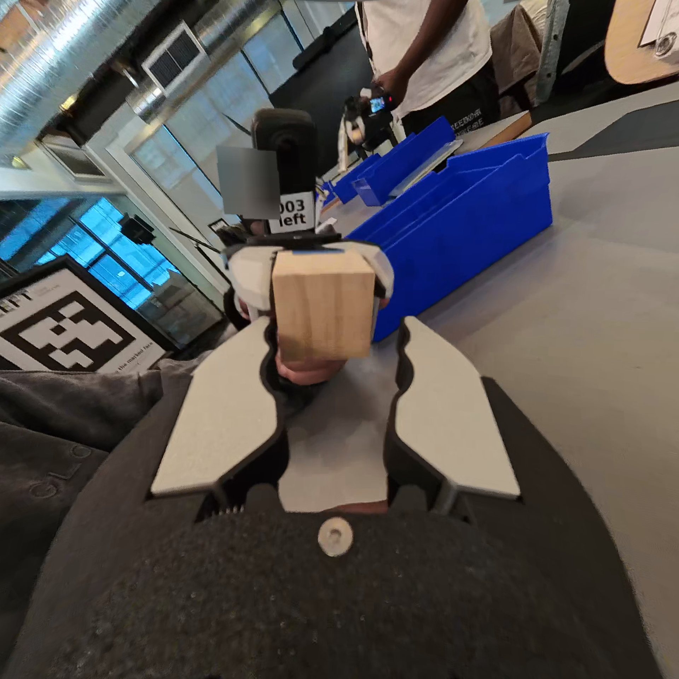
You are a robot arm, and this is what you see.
- i need the depth for the cube at [323, 305]
In m, please. Answer in a sentence.
- The depth is 0.11 m.
- How much distance separates the camera from the point at [158, 40]? In m, please. Answer in a sentence.
- It's 3.29 m away.
- Depth comparison between the point at [204, 291] and the point at [551, 306]: which is farther? Tell me briefly.
- The point at [204, 291], I'd say.
- What distance is the point at [474, 33] from the camera at? In m, please. Tell me briefly.
- Roughly 0.92 m from the viewpoint.
